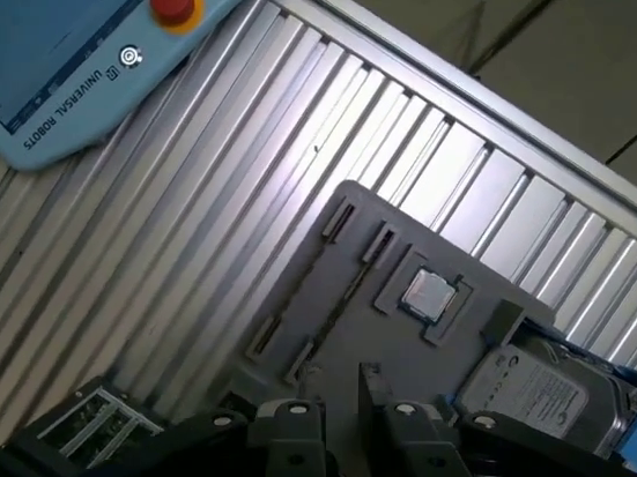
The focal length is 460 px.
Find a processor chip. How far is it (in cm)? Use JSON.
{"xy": [429, 292], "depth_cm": 35.3}
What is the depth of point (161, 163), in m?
0.369
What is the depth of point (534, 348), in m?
0.310
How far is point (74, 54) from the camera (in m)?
0.331
